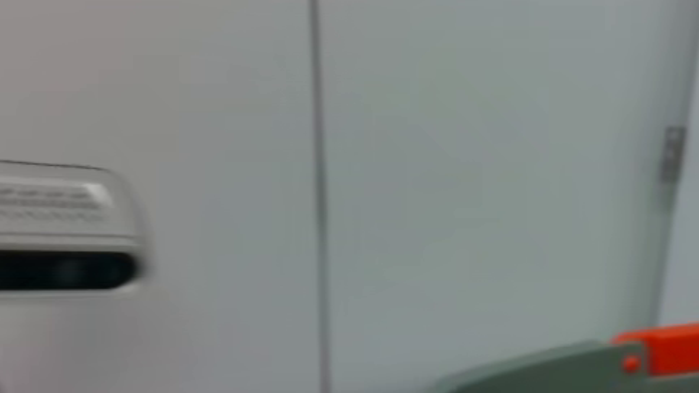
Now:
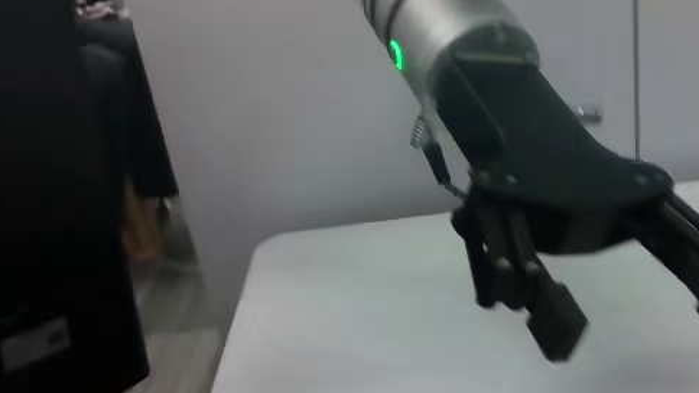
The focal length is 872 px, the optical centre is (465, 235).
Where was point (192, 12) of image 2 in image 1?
out of view
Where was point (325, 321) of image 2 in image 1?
out of view
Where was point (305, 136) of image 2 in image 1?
out of view
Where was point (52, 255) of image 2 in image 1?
out of view
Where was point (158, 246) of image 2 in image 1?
out of view
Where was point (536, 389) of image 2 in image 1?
out of view
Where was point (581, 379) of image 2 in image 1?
out of view
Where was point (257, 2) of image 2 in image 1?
out of view
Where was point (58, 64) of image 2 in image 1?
out of view
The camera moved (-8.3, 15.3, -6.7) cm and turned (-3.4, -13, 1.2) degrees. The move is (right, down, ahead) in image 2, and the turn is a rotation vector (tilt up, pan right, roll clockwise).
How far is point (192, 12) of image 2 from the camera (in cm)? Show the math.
Match in image 1: out of view, so can't triangulate
Estimated depth ~ 68.0 cm
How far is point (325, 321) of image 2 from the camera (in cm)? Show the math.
Match in image 1: out of view, so can't triangulate
Estimated depth ~ 59.0 cm
